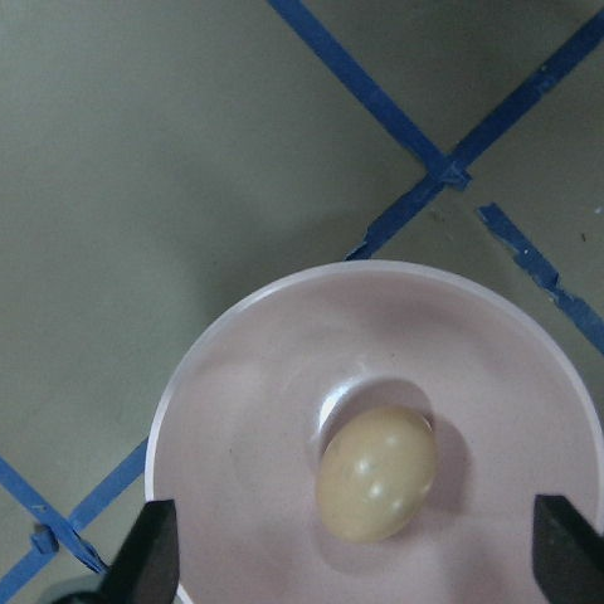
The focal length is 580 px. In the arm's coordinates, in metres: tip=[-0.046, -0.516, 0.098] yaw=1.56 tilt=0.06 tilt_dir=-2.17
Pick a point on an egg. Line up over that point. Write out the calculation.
Egg: pixel (375, 475)
Spot straight below the gripper: (348, 439)
Gap right in the image ≈ 0.010 m
Gap up in the image ≈ -0.013 m
Image right, in the arm's axes = (cos(yaw), sin(yaw)) = (cos(1.56), sin(1.56)) = (0.011, 1.000)
Image up, in the arm's axes = (-sin(yaw), cos(yaw)) = (-1.000, 0.011)
Move = gap right × image right + gap up × image up = 0.010 × (0.011, 1.000) + (-0.013) × (-1.000, 0.011) = (0.013, 0.010) m
Goal = tip + move = (-0.046, -0.516) + (0.013, 0.010) = (-0.033, -0.506) m
Length of the move = √(0.013² + 0.010²) = 0.016 m
Lined up before moving (within 0.02 m)? 0.016 < 0.02, so yes
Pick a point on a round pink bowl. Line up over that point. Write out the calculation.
Round pink bowl: pixel (336, 340)
Spot straight below the gripper: (348, 439)
Gap right in the image ≈ -0.003 m
Gap up in the image ≈ 0.036 m
Image right, in the arm's axes = (cos(yaw), sin(yaw)) = (cos(1.56), sin(1.56)) = (0.011, 1.000)
Image up, in the arm's axes = (-sin(yaw), cos(yaw)) = (-1.000, 0.011)
Move = gap right × image right + gap up × image up = -0.003 × (0.011, 1.000) + 0.036 × (-1.000, 0.011) = (-0.036, -0.003) m
Goal = tip + move = (-0.046, -0.516) + (-0.036, -0.003) = (-0.082, -0.519) m
Length of the move = √((-0.036)² + (-0.003)²) = 0.036 m
Lined up before moving (within 0.02 m)? 0.036 ≥ 0.02, so no
